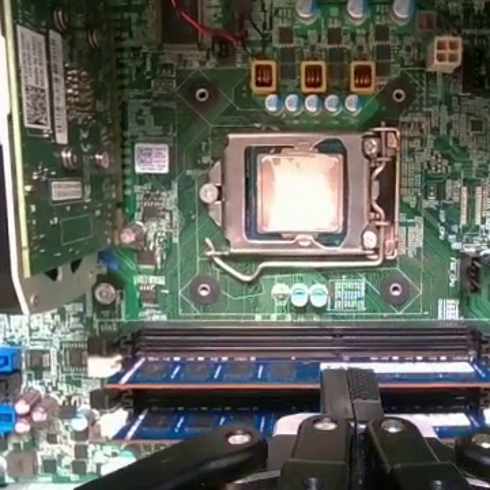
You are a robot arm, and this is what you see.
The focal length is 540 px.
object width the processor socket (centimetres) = 5.1
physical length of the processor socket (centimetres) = 7.3
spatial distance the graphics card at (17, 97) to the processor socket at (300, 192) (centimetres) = 10.2
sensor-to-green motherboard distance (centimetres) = 20.9
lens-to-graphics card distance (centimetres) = 13.4
